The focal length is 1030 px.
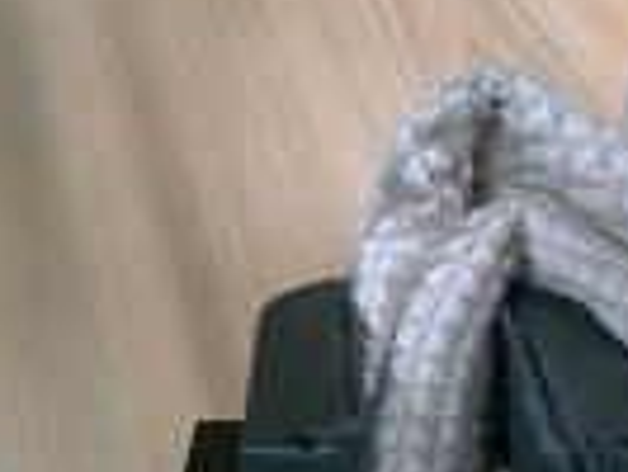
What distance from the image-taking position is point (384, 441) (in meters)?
0.085

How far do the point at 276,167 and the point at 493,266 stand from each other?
12.6 cm

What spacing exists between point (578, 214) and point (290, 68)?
5.60 inches

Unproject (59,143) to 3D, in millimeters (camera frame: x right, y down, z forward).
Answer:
(-54, -19, 222)

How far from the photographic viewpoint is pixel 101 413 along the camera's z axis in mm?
185

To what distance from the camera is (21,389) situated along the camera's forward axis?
190 millimetres

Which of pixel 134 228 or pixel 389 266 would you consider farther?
pixel 134 228

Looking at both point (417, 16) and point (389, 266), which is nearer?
point (389, 266)

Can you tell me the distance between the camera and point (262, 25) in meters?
0.237

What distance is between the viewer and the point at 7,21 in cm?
24.5

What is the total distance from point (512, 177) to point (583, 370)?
2.2cm

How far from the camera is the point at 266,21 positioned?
23.7cm

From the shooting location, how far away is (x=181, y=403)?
185 mm

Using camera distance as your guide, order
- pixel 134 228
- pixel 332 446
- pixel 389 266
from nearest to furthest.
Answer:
pixel 332 446
pixel 389 266
pixel 134 228

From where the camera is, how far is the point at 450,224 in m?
0.093

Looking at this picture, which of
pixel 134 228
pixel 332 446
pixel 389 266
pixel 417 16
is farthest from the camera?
pixel 417 16

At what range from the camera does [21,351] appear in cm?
19.4

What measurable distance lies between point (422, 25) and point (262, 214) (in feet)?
0.199

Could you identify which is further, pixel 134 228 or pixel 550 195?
pixel 134 228

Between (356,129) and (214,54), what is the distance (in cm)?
3.9

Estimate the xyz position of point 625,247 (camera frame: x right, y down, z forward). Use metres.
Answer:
(0.028, 0.001, 0.092)

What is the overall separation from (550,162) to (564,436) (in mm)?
27

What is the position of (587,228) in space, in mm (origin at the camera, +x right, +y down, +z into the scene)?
(25, -1, 93)
